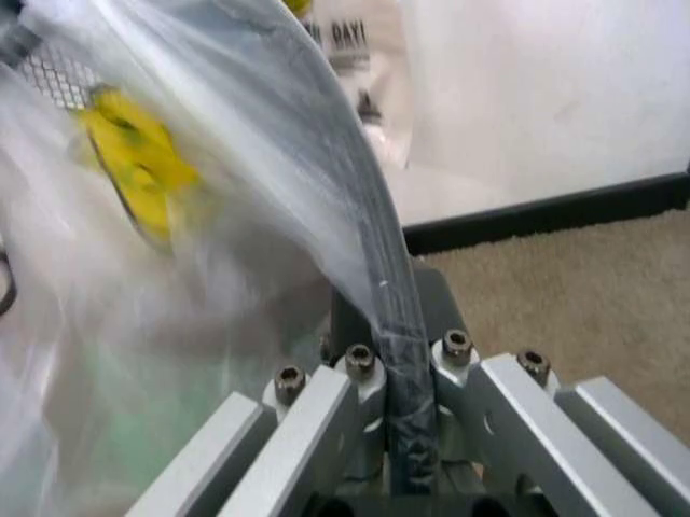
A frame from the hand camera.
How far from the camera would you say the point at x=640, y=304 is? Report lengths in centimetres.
Close to 45.6 centimetres.

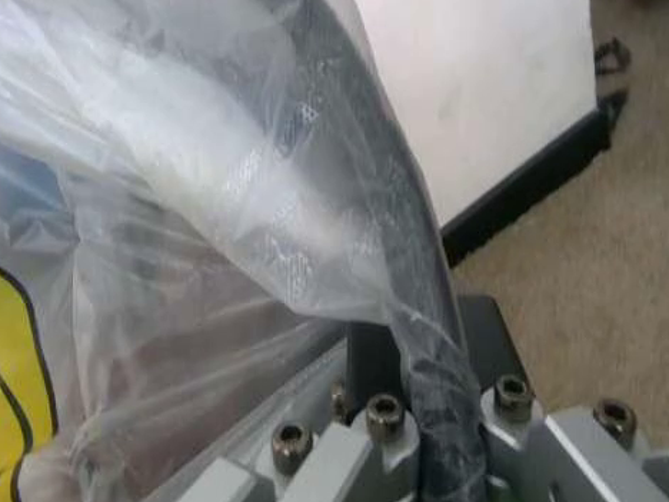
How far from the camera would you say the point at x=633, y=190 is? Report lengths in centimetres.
Close to 51.3 centimetres.

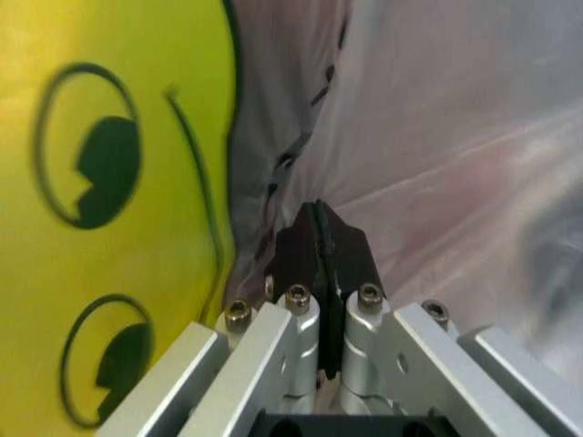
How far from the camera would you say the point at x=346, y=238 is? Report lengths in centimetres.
Close to 12.0 centimetres.

